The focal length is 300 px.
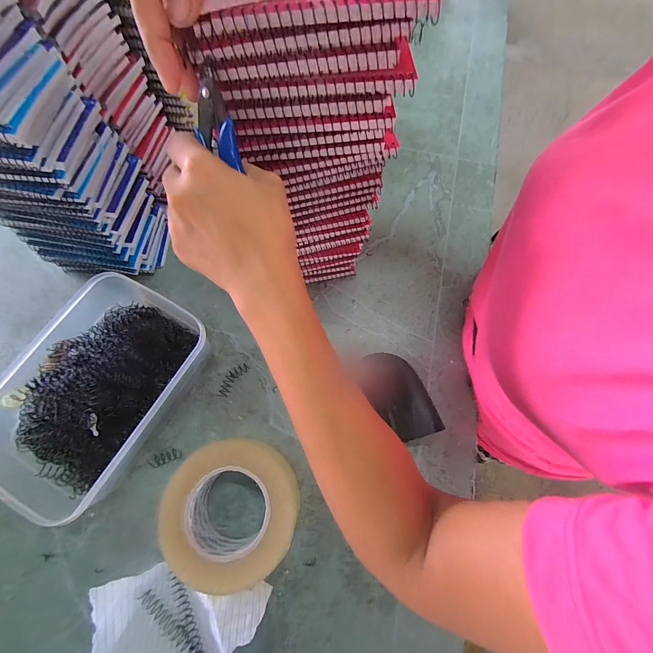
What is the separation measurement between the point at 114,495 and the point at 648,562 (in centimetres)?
44.4

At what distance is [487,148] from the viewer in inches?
20.26

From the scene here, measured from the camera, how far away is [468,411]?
37.6cm

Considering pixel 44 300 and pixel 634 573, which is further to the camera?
pixel 44 300

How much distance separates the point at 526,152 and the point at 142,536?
2.158 meters

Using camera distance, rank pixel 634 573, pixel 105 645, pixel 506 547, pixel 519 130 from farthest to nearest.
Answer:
1. pixel 519 130
2. pixel 105 645
3. pixel 506 547
4. pixel 634 573

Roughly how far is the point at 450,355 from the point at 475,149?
370mm

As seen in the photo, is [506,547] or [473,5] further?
[473,5]

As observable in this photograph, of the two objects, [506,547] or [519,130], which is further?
[519,130]

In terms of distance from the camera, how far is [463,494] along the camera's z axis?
34.2cm

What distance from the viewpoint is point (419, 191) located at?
0.476 m

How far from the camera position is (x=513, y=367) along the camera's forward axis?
0.670 ft

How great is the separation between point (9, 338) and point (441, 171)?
2.241ft

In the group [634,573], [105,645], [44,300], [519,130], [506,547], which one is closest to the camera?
[634,573]

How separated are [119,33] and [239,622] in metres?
0.618

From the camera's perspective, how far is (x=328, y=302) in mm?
414

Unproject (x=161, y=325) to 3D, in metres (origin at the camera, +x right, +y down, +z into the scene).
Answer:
(-0.212, -0.002, 0.385)

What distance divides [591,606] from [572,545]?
19mm

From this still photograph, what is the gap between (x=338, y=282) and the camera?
0.424 m

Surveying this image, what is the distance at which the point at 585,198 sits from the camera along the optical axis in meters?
0.175

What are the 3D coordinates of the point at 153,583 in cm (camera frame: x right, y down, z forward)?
(-18.3, 27.2, 31.8)

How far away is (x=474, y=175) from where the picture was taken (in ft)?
1.622

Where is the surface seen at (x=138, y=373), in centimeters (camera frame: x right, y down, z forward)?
(-22.1, 5.5, 35.2)
